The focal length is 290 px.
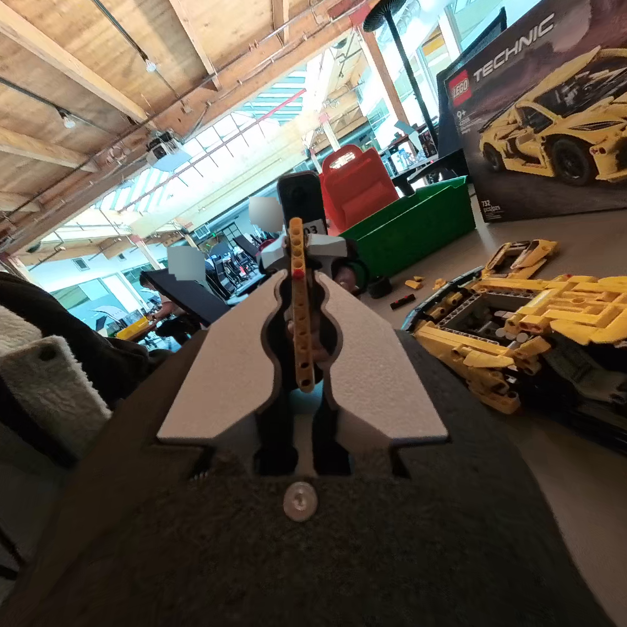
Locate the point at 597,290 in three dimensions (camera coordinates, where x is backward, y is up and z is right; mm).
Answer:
(-180, 15, 174)

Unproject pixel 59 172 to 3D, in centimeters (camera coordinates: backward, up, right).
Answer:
(-417.4, 217.3, -386.6)

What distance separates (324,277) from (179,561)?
0.329 ft

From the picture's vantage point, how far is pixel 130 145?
4220 millimetres

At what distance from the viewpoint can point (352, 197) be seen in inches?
42.53

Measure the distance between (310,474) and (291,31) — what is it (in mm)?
5886

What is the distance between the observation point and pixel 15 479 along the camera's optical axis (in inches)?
10.11

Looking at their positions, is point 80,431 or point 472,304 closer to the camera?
point 472,304

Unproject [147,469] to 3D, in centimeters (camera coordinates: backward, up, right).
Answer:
(-5.8, -3.1, -3.4)

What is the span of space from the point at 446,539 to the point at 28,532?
0.36m

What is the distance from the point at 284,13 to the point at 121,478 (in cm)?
539.2

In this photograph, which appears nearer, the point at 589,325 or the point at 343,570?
the point at 343,570

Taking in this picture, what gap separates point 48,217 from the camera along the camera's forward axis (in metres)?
4.34

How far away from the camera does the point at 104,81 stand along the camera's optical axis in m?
3.27

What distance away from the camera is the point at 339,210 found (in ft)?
3.55

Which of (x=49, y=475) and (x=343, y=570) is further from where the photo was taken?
(x=49, y=475)

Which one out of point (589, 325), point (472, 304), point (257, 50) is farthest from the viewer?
point (257, 50)

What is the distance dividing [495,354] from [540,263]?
22.6 cm

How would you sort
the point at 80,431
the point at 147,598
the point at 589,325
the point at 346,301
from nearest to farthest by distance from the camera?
the point at 147,598
the point at 346,301
the point at 589,325
the point at 80,431

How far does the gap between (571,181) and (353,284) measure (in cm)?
38.5

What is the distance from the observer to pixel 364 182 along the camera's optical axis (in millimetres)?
1077

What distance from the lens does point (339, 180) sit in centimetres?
105.2

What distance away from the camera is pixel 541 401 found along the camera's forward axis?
0.669 feet
